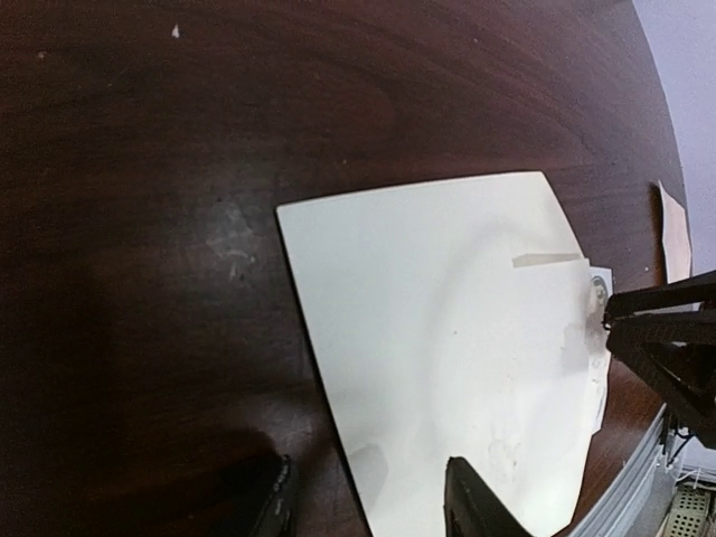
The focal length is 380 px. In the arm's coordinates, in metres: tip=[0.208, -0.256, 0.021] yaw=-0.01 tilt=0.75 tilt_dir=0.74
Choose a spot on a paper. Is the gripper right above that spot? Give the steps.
Paper: pixel (449, 335)
Where the gripper would land: (343, 456)
Offset right in the image ≈ 0.041 m
Offset up in the image ≈ 0.036 m
Image right, in the arm's axes = (cos(yaw), sin(yaw)) = (cos(-0.01), sin(-0.01)) = (1.000, -0.010)
Image up, in the arm's axes = (-sin(yaw), cos(yaw)) = (0.010, 1.000)
Move = offset right · image right + offset up · image up = 0.041 · (1.000, -0.010) + 0.036 · (0.010, 1.000) = (0.041, 0.036) m
New position = tip + move = (0.208, -0.256) + (0.041, 0.036) = (0.249, -0.220) m
Length of the move = √(0.041² + 0.036²) = 0.055 m
Lined up (within 0.02 m)? 0.055 ≥ 0.02, so no
